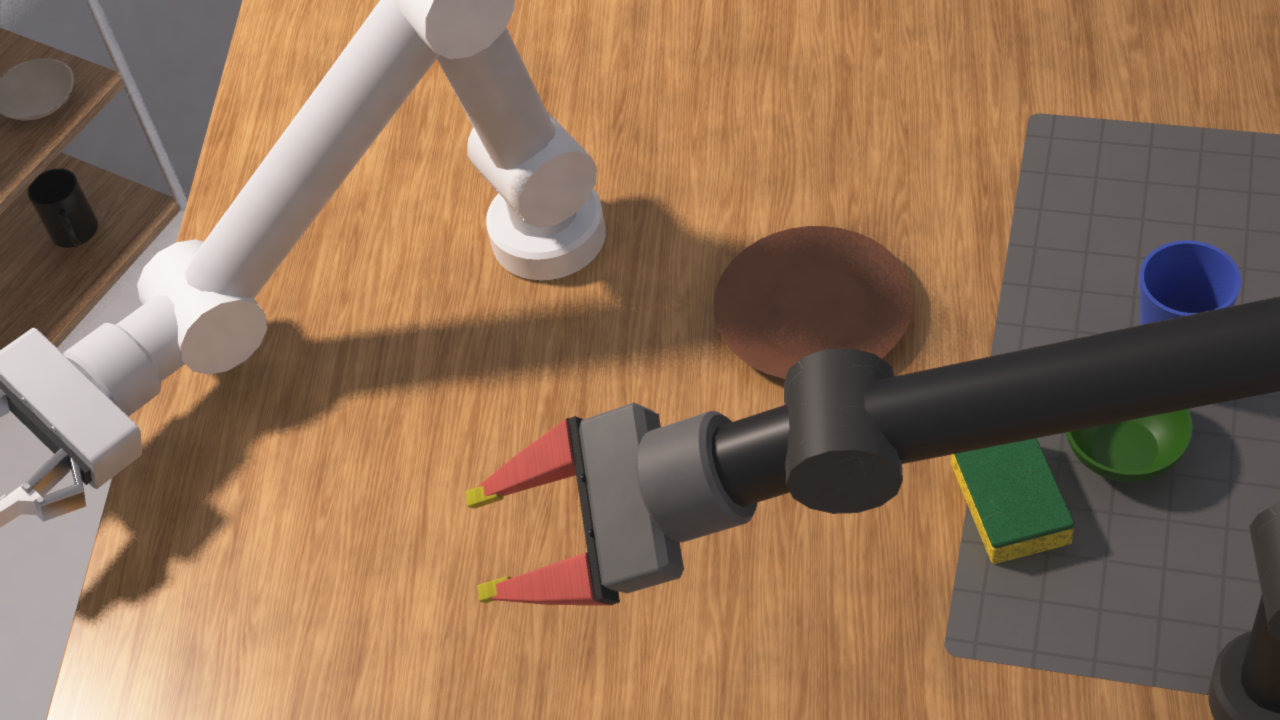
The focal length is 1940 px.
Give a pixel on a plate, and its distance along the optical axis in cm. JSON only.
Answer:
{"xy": [811, 297], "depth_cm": 158.4}

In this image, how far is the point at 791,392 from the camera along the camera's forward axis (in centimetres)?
108.5

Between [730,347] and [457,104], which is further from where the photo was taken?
[457,104]

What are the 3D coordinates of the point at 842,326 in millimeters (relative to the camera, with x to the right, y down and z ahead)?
(163, -27, 1563)

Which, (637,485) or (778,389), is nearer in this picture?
(637,485)

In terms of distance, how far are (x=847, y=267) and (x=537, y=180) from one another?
0.27 metres

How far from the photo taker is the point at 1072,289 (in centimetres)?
156.4

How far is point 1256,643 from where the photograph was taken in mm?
1251

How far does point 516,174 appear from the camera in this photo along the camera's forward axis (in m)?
1.54

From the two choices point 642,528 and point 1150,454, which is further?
point 1150,454

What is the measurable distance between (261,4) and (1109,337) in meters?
1.11

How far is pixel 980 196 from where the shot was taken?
1635 millimetres

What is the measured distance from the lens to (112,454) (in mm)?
1463

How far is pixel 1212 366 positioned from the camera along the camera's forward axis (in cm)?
100.0

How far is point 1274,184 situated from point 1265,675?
50.7 cm

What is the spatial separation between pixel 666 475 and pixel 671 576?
6.4 cm

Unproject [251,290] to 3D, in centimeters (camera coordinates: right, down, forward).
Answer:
(-30.6, -5.5, 152.9)

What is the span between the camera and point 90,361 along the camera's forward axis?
1480 mm
